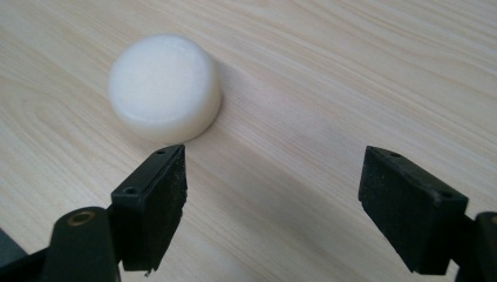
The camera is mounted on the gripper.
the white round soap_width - 7 centimetres
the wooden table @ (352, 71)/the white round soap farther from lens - the wooden table
